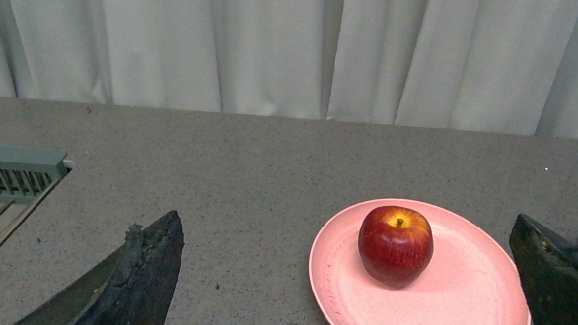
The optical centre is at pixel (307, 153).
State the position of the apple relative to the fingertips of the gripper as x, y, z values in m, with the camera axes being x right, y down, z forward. (0.078, 0.073, 0.288)
